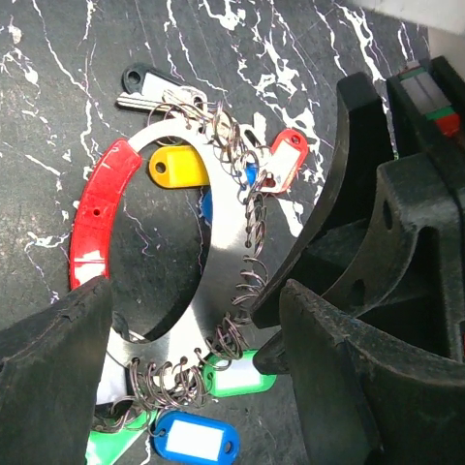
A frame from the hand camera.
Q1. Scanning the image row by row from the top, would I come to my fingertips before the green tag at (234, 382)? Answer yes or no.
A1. Yes.

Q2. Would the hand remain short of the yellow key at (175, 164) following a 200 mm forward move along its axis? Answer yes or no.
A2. No.

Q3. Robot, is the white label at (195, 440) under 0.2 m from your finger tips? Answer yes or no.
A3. Yes.

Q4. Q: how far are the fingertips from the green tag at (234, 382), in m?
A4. 0.09

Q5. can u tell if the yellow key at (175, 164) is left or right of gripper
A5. left

